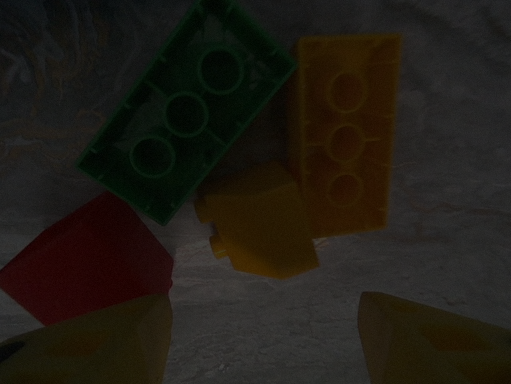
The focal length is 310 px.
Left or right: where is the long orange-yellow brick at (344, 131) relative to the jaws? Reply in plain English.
The long orange-yellow brick at (344, 131) lies to the gripper's right.
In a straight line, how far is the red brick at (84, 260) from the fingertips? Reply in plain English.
Measured at the fingertips, my distance to the red brick at (84, 260) is 5.4 centimeters.
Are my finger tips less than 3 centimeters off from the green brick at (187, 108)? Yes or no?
No
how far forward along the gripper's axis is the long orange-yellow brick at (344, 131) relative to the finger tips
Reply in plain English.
In the gripper's forward direction, the gap from the tips to the long orange-yellow brick at (344, 131) measures 3.5 centimeters.
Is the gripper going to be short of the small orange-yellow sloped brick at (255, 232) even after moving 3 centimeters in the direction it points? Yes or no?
No
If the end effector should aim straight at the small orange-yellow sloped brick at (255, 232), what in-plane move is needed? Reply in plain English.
The alignment correction needed for the small orange-yellow sloped brick at (255, 232) in the gripper's own frame is 0.3 centimeters to the left and 1.8 centimeters up.
